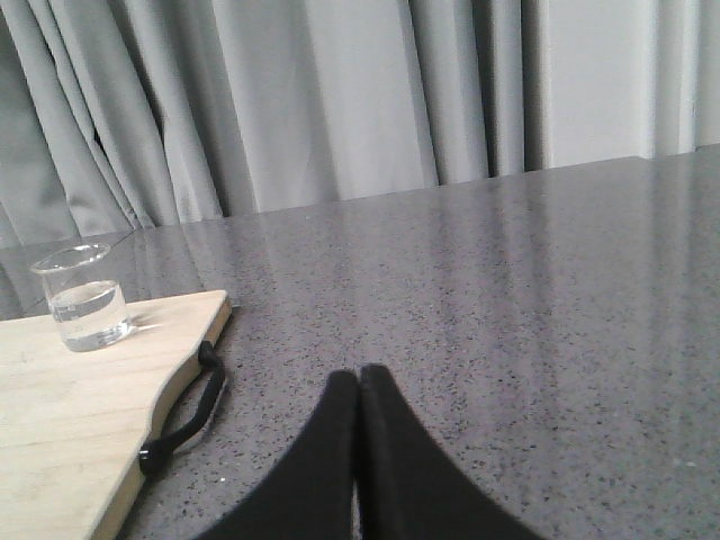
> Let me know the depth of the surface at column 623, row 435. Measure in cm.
about 24 centimetres
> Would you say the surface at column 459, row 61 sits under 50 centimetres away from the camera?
no
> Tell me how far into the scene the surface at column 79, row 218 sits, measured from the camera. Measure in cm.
about 76 centimetres
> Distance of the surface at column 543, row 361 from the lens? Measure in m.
about 0.31 metres
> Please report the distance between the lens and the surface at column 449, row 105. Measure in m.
about 0.70 metres
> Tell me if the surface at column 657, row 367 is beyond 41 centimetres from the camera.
no
